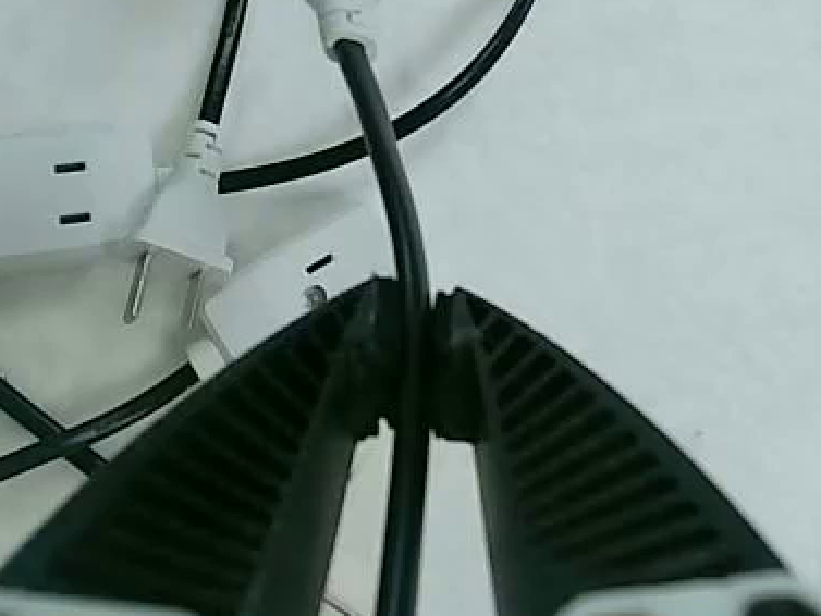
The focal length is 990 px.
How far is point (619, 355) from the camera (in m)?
0.252
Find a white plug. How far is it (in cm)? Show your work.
Location: (53, 199)
Opposite edges: (35, 136), (49, 264)
Span in pixels = sqrt((49 - 35)**2 + (264 - 136)**2) = 129 px
Actual span ~ 2.9 cm
Distance = focal length * actual span / span in pixels = 990 * 2.9 / 129 = 22.3 cm
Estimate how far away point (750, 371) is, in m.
0.256
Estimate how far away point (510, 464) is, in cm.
10.0
